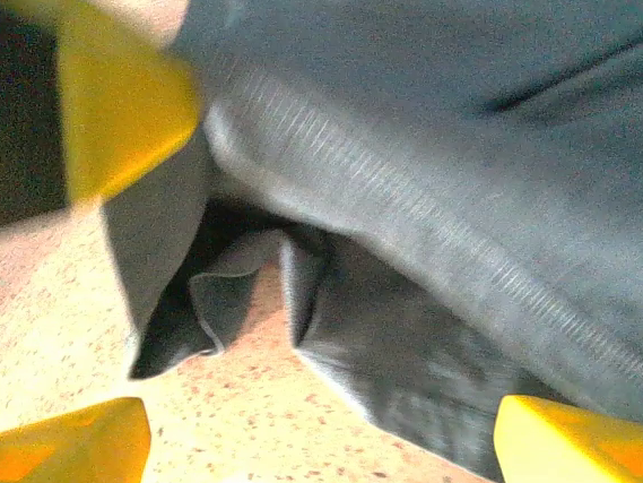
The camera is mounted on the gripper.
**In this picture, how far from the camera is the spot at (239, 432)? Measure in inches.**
The distance between the lens and the spot at (239, 432) is 8.4in.

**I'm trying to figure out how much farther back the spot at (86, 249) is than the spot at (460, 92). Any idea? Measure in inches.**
The depth gap between the spot at (460, 92) and the farther spot at (86, 249) is 3.5in.

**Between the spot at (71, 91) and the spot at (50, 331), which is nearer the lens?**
Looking at the spot at (50, 331) and the spot at (71, 91), the camera sits closer to the spot at (71, 91).

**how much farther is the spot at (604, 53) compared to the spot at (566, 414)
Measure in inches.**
With the spot at (566, 414) set to zero depth, the spot at (604, 53) sits at 4.6in.

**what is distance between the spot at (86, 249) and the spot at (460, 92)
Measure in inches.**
The distance from the spot at (86, 249) to the spot at (460, 92) is 10.4in.

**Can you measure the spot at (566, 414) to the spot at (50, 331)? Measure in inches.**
A string stretched from the spot at (566, 414) to the spot at (50, 331) would measure 12.6in.

